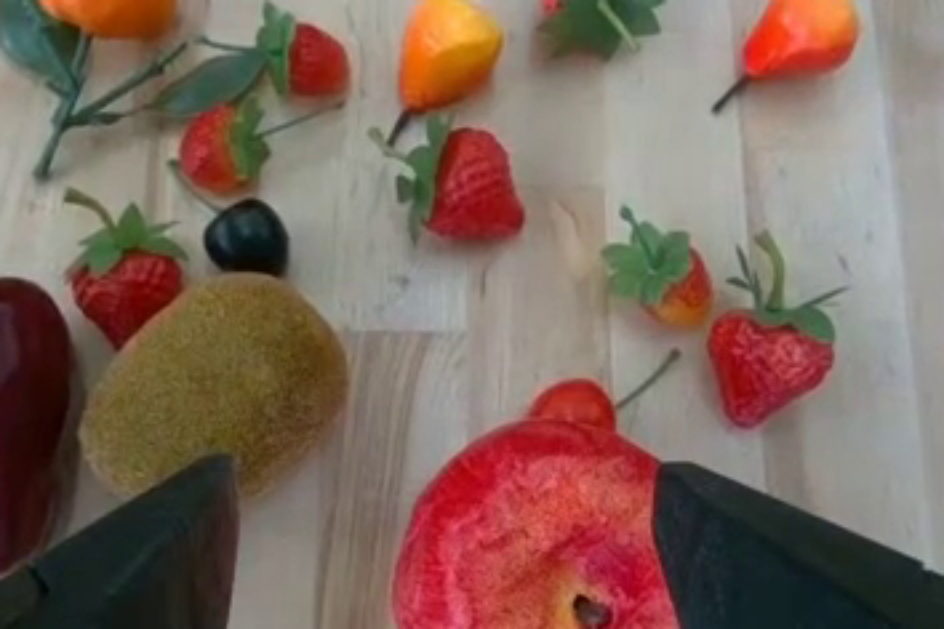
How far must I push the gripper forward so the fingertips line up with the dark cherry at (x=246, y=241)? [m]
0.152 m.
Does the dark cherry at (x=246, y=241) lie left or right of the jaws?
Left.
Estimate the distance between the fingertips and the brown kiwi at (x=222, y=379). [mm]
113 mm.
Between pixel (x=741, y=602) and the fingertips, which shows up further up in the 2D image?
The fingertips.
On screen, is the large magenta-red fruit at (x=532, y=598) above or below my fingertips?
Below.
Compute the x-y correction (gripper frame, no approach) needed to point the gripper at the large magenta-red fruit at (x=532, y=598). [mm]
24 mm right, 58 mm down.
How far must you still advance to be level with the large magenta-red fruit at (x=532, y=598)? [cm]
5.8 cm.
